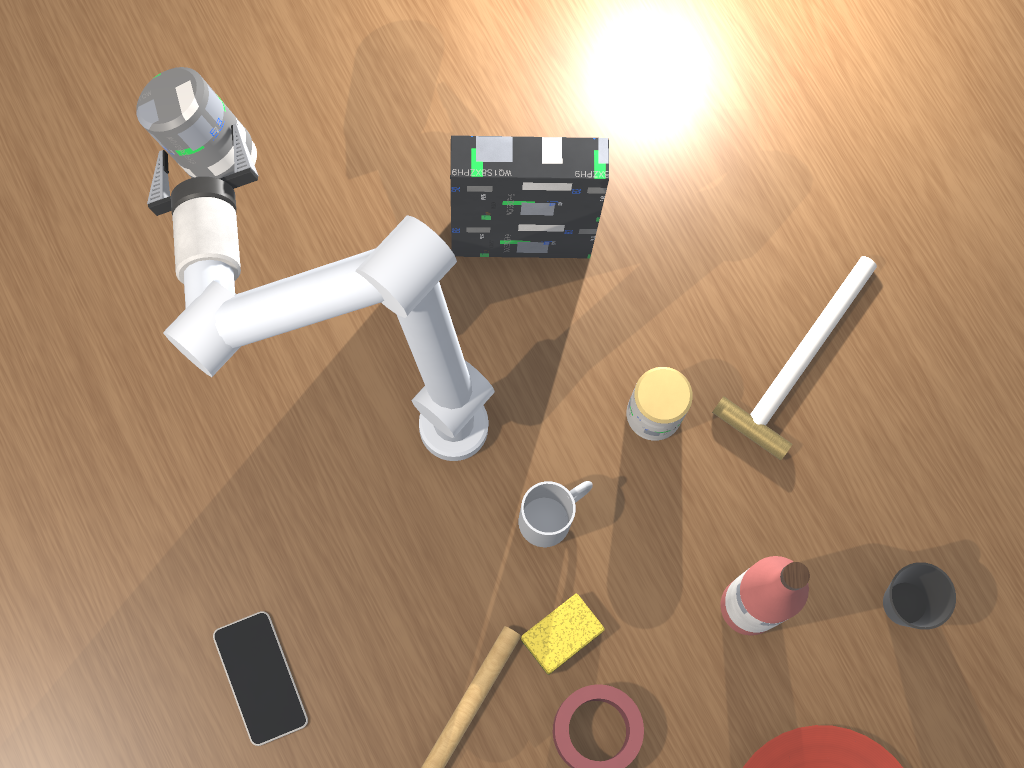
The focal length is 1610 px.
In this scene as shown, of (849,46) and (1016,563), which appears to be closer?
(1016,563)

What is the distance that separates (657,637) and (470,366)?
44.1 cm

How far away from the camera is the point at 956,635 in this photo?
2085 mm

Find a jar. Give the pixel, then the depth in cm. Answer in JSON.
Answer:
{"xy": [191, 123], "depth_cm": 175.8}

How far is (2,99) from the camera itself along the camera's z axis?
7.311 ft

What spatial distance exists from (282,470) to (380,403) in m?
0.156

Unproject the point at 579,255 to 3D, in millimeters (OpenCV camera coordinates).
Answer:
(91, -174, 2185)

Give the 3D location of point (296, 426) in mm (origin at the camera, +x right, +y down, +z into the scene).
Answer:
(-284, 56, 2127)

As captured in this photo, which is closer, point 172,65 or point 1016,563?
point 1016,563

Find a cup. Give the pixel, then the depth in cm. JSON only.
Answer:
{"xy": [920, 597], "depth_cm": 209.2}

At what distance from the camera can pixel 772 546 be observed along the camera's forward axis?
6.912ft

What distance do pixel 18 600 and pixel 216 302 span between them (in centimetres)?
62.3

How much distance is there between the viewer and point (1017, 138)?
7.415 feet

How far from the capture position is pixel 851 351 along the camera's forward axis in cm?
217.6

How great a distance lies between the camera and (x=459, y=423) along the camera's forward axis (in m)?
1.939

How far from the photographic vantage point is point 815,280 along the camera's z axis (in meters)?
2.199

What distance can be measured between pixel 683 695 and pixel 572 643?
160 millimetres

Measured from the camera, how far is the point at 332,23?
7.454 ft
